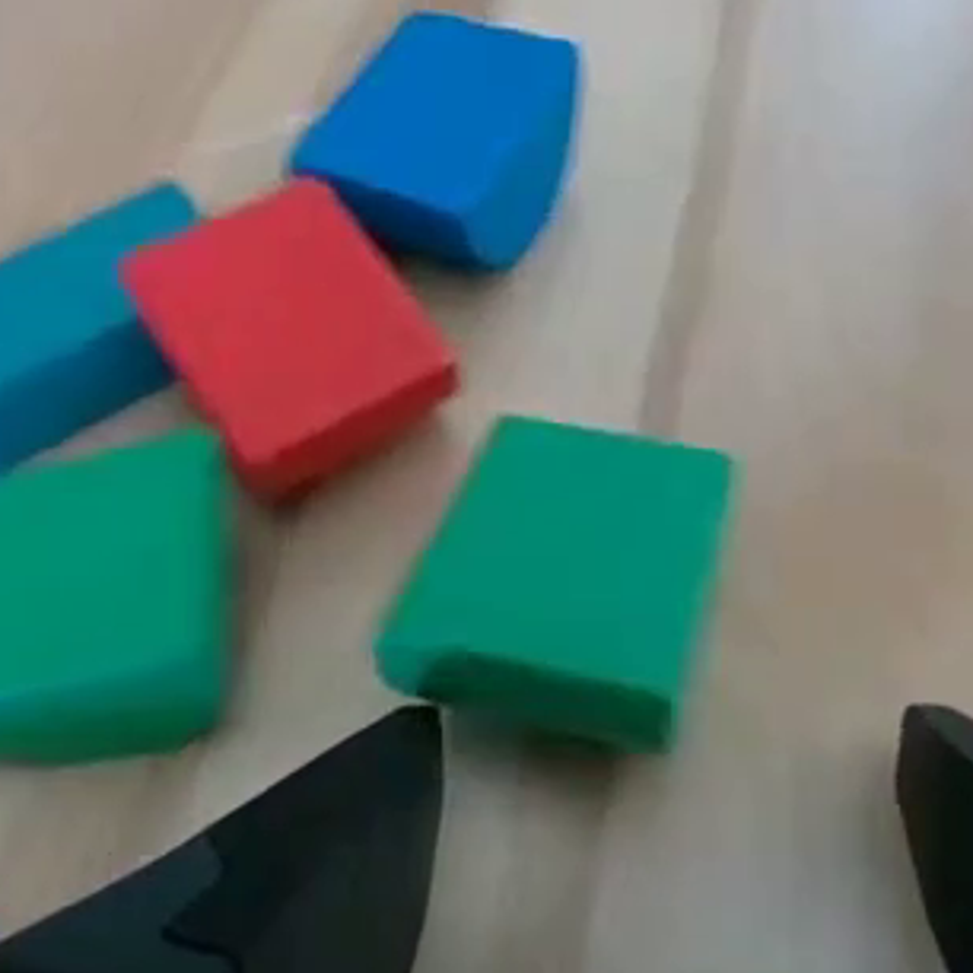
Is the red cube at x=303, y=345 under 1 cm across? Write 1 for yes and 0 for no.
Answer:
0
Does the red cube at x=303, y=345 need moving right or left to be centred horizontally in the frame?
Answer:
right
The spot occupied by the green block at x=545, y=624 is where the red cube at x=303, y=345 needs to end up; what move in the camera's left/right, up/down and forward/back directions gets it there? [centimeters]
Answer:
right: 3.1, down: 3.3 and back: 2.3
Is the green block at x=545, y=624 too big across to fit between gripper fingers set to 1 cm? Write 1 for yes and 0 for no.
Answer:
1
